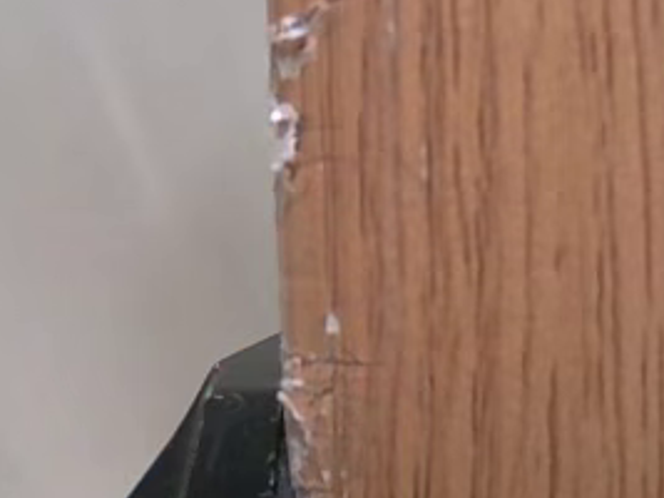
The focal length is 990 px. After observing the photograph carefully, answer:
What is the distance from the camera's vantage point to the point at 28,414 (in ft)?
0.602

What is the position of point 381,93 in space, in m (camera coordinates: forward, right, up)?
(0.061, 0.003, 0.009)

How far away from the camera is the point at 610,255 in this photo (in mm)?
60

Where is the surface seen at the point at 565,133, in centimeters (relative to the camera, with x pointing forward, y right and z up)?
(6.1, 1.4, 0.7)

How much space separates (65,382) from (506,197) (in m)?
0.151

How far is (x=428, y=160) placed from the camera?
61 millimetres

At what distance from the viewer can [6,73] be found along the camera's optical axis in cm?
20.8

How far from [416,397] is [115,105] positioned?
0.190m

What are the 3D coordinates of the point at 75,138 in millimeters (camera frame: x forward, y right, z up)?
(222, -57, 24)

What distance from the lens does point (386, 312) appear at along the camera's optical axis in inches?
2.42

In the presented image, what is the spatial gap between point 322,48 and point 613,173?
20 mm

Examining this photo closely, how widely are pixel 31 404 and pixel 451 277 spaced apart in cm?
14.2

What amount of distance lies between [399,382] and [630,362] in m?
0.014

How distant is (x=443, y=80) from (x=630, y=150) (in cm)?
1.2

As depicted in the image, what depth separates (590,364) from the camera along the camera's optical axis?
60 millimetres

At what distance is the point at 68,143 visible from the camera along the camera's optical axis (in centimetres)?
21.8

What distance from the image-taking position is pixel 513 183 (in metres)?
0.061

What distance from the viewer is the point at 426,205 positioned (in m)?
0.061
